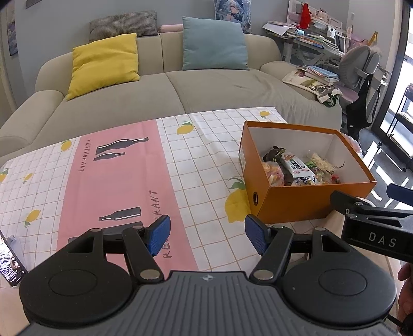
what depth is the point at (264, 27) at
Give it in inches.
50.5
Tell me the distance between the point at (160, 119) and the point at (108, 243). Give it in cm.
62.5
